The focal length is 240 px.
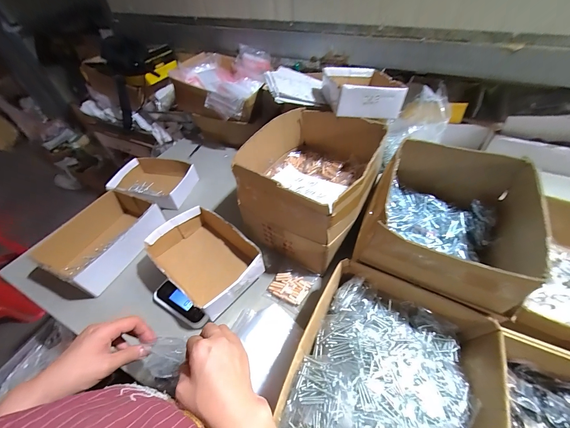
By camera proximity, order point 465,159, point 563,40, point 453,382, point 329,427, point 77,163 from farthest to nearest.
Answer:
point 77,163 > point 563,40 > point 465,159 > point 453,382 > point 329,427

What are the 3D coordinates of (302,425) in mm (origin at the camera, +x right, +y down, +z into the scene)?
(25, 295, 342)

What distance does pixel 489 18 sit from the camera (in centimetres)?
70.1

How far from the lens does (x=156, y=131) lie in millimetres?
1115

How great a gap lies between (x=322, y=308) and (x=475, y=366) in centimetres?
26.0

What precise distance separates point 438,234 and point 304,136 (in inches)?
17.02

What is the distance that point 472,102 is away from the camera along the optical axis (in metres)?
0.851

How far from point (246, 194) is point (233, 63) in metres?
0.740

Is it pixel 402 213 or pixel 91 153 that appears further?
pixel 91 153

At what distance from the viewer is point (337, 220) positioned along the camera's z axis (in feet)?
1.536

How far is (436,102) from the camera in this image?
0.760 metres

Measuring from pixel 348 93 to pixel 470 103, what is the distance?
58.7cm

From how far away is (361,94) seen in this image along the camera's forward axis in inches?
22.24

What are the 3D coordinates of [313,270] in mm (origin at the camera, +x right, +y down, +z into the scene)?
(67, 134, 585)

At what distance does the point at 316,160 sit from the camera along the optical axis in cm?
74.4

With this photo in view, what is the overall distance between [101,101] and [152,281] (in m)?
1.168

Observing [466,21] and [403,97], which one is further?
[466,21]

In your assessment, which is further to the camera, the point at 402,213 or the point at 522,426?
the point at 402,213

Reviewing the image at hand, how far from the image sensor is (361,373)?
0.368 m

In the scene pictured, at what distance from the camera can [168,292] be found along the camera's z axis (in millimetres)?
562

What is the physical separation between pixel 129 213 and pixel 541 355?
100.4cm

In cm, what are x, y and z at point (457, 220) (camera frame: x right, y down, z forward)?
(41.6, 1.6, 59.1)

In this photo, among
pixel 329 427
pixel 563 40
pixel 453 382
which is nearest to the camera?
pixel 329 427
